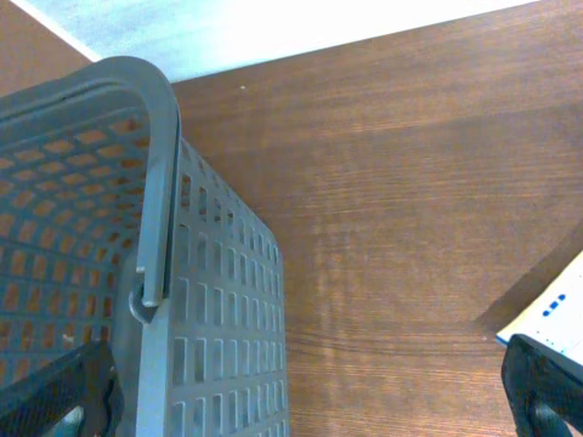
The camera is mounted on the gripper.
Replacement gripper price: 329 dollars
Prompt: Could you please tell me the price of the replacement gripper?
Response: 329 dollars

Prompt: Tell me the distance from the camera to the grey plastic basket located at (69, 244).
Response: 19 in

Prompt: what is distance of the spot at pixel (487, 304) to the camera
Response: 15 in

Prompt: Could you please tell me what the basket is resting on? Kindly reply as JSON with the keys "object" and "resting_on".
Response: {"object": "basket", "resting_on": "brown wood-grain surface"}

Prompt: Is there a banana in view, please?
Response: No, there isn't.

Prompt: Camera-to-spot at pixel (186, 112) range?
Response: 26 in

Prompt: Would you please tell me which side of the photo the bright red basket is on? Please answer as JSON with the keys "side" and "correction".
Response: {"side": "left", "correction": "The basket is grey, not bright red."}

